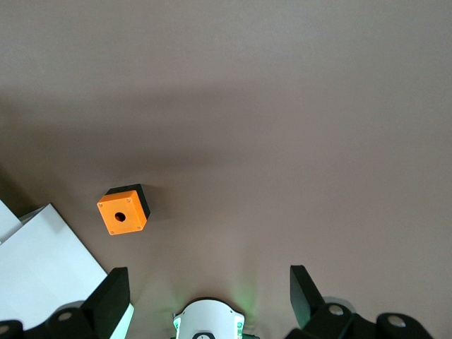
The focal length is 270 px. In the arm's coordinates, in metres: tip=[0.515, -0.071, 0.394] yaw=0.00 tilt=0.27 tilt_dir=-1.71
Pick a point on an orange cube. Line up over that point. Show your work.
Orange cube: pixel (123, 211)
Spot straight below the gripper: (227, 125)
Offset right in the picture: about -0.203 m
Offset up in the picture: about -0.154 m
Picture right, in the arm's axes = (cos(yaw), sin(yaw)) = (cos(0.00), sin(0.00)) = (1.000, 0.000)
Picture up, in the arm's axes = (-sin(yaw), cos(yaw)) = (0.000, 1.000)
Move = offset right * picture right + offset up * picture up = -0.203 * (1.000, 0.000) + (-0.154) * (0.000, 1.000) = (-0.203, -0.154) m
Goal = tip + move = (0.515, -0.071) + (-0.203, -0.154) = (0.312, -0.225) m
Length of the move = sqrt((-0.203)^2 + (-0.154)^2) = 0.255 m
Lined up before the move (within 0.02 m)? 0.255 >= 0.02, so no
